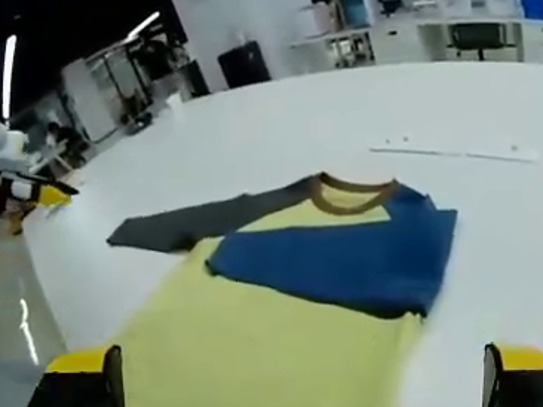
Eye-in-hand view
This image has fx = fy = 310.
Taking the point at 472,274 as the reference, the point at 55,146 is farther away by 445.3 cm.
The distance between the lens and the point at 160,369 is 31.2 cm.
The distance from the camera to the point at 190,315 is 36.5 cm.
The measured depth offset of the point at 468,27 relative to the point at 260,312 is 188.8 cm.
